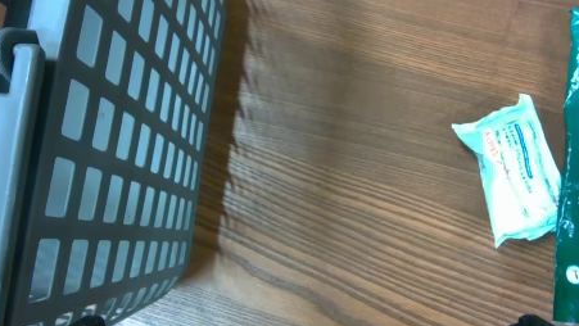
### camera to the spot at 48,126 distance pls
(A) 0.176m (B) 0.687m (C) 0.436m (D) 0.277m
(A)

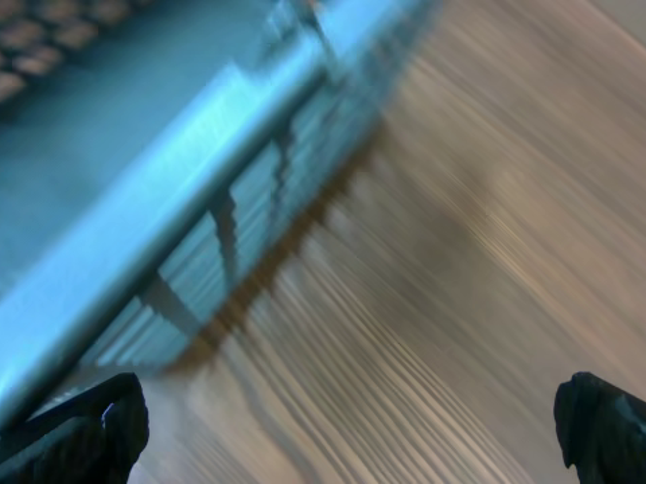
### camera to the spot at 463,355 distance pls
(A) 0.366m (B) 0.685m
(A)

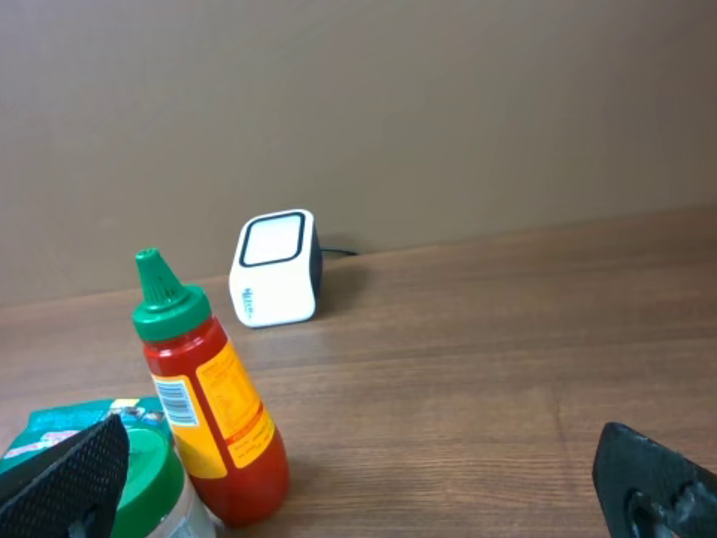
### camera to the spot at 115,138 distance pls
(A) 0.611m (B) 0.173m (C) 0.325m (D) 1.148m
(A)

